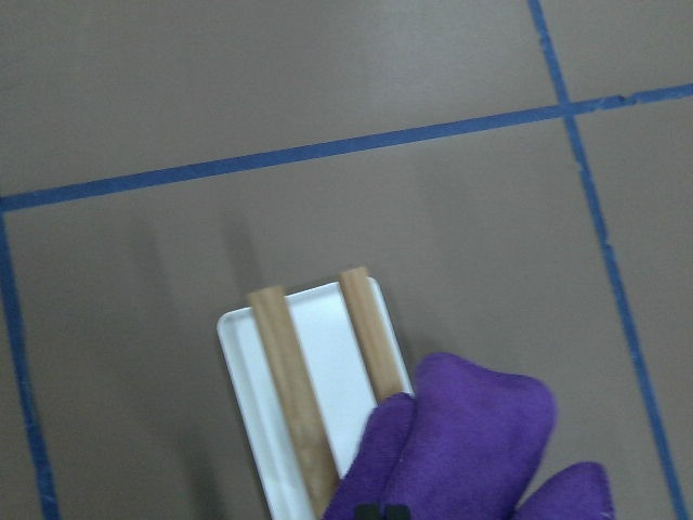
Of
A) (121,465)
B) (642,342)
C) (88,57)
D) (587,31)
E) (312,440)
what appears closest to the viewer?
(312,440)

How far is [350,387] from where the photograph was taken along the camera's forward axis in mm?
334

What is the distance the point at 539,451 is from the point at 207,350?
8.21 inches

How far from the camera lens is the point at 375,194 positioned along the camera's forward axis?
35.2 cm

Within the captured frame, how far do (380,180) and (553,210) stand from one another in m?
0.130

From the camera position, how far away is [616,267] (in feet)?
1.213

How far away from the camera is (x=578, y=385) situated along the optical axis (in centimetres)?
35.5

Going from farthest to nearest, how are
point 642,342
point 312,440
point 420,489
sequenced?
1. point 642,342
2. point 312,440
3. point 420,489

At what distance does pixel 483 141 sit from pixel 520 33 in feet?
0.304

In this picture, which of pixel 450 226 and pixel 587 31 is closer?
pixel 450 226

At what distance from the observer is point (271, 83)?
1.154 ft

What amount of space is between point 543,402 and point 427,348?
0.450 ft

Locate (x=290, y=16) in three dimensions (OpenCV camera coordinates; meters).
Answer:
(-0.040, -0.176, 0.359)

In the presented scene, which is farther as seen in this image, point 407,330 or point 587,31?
point 587,31

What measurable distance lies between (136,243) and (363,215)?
15.1cm

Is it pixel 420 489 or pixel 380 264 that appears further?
pixel 380 264

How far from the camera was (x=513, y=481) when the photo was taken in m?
0.199

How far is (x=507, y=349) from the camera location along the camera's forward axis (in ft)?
1.153

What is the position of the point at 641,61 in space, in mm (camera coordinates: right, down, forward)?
(231, -158, 393)

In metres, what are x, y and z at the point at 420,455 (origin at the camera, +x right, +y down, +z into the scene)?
(0.029, 0.075, 0.197)

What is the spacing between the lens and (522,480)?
20.0 cm

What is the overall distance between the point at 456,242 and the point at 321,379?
134 millimetres

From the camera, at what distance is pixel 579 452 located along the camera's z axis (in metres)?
0.349
